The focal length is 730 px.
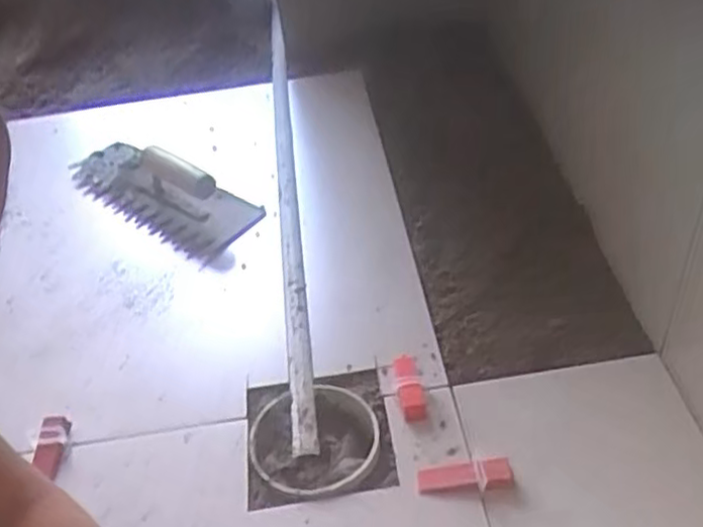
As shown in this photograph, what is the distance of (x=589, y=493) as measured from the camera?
1.822ft

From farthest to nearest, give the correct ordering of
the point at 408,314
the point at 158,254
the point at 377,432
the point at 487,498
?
the point at 408,314, the point at 158,254, the point at 377,432, the point at 487,498

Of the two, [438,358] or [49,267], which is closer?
[438,358]

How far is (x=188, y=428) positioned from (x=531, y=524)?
0.30m

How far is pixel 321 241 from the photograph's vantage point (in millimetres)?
1284

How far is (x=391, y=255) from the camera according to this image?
108.9 centimetres

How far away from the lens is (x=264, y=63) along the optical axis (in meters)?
1.05

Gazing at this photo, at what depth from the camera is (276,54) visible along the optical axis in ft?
3.39

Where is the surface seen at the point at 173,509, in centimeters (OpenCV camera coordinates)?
(-14.2, 19.6, 58.0)

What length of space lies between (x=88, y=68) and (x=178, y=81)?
17.3 cm

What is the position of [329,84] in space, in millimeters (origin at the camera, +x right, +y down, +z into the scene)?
(-28, -231, 936)

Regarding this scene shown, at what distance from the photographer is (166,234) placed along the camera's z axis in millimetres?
809

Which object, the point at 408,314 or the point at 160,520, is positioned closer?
the point at 160,520

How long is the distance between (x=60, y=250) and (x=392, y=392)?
42.7cm

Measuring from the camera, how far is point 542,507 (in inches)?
21.76

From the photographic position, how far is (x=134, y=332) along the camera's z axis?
72.5cm

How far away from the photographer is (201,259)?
0.78m

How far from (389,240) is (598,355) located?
450 millimetres

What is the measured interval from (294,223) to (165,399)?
0.25 metres

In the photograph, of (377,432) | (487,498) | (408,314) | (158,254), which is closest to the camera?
(487,498)

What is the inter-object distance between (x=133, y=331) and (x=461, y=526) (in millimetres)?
373

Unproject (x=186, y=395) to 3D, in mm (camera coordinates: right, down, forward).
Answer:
(-150, 119, 659)

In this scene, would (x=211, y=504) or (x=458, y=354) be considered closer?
(x=211, y=504)
